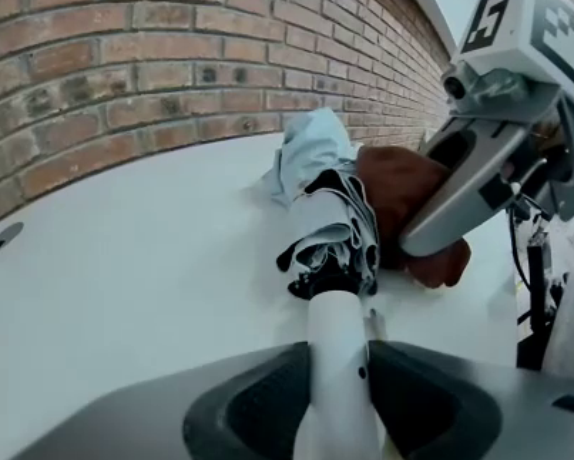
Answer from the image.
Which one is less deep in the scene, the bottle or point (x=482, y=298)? This image doesn't seem to have a bottle in it.
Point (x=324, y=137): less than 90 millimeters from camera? No
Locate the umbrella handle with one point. (x=341, y=416)
